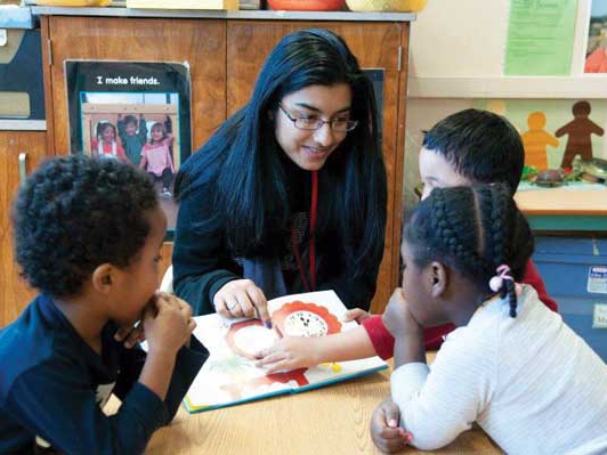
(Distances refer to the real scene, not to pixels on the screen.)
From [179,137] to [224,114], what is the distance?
7.0 inches

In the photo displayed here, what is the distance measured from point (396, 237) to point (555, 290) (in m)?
0.66

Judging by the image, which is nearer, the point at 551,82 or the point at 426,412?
the point at 426,412

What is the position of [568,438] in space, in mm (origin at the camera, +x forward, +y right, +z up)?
(910, 343, -273)

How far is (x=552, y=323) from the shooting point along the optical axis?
949mm

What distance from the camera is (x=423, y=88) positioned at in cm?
289

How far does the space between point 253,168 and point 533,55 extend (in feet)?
6.08

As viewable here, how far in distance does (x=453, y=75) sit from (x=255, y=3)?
0.95 meters

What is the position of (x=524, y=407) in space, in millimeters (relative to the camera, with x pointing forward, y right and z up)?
(911, 286, -234)

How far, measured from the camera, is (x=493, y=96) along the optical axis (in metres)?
2.93

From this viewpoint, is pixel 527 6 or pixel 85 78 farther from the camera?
pixel 527 6

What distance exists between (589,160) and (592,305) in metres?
0.67

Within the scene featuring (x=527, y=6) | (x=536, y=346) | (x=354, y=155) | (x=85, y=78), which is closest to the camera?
(x=536, y=346)

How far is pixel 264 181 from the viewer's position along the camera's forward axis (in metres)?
1.51

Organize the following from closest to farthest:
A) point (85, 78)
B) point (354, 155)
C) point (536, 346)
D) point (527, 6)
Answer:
point (536, 346) < point (354, 155) < point (85, 78) < point (527, 6)

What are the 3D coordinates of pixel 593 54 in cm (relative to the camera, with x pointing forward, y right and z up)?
(290, 120, 72)

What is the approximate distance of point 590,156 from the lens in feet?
9.95

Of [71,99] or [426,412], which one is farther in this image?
[71,99]

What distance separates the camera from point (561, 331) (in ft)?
3.11

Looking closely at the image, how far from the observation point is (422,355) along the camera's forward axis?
1090 millimetres

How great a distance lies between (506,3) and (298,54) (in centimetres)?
176

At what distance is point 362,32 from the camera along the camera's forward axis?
7.73ft

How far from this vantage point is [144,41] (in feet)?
7.63
